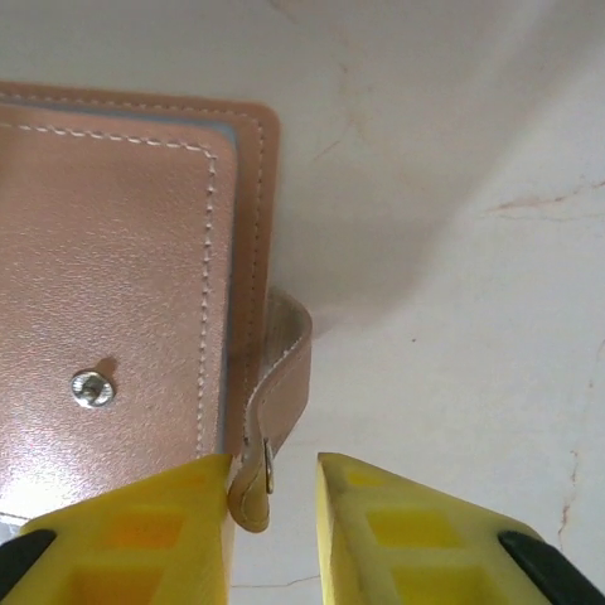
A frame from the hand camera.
Prompt: If a crop mistakenly cut the metal snap stud out of the photo, which half was kept, left or right?
Options: right | left
Response: right

Prompt: If the gripper moved a little to the right in this view, would it get closer to the metal snap stud?
Options: no | yes
Response: no

